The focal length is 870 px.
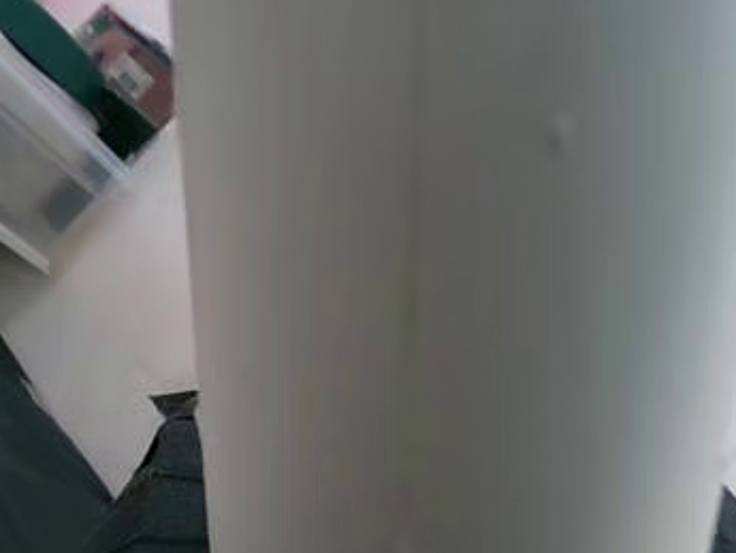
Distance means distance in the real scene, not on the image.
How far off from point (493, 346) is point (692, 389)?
15 millimetres

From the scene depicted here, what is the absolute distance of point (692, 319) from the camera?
5.4 centimetres

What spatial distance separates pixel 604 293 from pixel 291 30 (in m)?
0.023

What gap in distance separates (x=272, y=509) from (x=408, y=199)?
0.024 m

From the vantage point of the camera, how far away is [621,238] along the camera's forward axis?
50mm

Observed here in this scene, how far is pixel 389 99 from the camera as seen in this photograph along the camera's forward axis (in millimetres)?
48

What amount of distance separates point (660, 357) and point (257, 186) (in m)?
0.027

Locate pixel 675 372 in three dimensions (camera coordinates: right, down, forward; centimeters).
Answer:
(1.9, 0.6, 5.5)

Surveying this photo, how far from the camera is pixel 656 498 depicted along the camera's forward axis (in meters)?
0.058

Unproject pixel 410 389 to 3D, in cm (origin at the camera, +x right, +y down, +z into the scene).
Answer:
(0.3, 0.7, 5.2)

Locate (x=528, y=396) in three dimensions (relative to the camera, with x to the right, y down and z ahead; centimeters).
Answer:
(1.0, 0.7, 5.2)

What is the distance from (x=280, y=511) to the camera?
58mm

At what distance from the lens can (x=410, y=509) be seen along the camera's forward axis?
0.180 feet

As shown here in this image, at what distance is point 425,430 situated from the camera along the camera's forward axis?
53 mm

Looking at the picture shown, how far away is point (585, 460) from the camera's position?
5.4 cm

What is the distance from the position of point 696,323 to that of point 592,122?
1.5 centimetres

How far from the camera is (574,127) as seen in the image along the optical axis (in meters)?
0.048
